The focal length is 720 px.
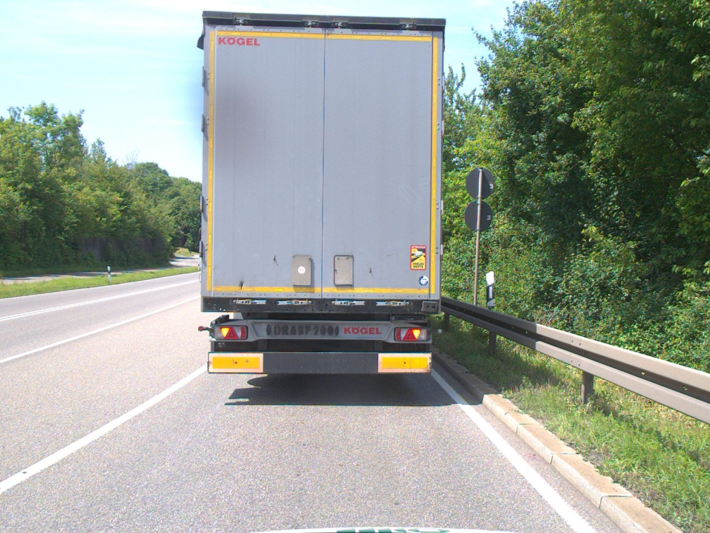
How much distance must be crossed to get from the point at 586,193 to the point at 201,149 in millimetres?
9491

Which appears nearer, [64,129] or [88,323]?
[88,323]

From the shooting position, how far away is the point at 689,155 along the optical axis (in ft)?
36.8

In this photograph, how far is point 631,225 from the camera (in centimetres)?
1334

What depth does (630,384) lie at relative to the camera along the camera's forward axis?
5.86 m

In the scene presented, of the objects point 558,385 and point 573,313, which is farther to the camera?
point 573,313

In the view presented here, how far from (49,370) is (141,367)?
1.21 meters

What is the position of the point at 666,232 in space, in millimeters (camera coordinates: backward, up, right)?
(-12523, 573, 5454)

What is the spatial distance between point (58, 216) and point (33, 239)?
2601 mm

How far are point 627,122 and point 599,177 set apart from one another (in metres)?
3.10

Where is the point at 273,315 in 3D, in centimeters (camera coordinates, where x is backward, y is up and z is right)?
(-817, -53, -94)

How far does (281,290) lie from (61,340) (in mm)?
7699

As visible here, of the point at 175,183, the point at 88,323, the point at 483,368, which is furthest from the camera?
the point at 88,323

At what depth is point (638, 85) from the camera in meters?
11.8

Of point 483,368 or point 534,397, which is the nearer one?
point 534,397

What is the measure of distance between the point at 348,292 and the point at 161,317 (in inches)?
485

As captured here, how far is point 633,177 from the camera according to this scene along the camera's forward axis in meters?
12.0

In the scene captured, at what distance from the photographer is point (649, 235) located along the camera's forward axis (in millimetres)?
12808

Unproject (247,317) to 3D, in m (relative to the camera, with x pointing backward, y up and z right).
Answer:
(-9.84, -0.67, -1.47)

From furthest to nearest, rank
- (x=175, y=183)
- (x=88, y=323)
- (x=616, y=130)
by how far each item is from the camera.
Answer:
(x=88, y=323) > (x=616, y=130) > (x=175, y=183)

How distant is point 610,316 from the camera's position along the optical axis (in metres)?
12.3

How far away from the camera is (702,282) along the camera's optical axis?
10.2 meters

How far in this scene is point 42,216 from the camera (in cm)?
5612
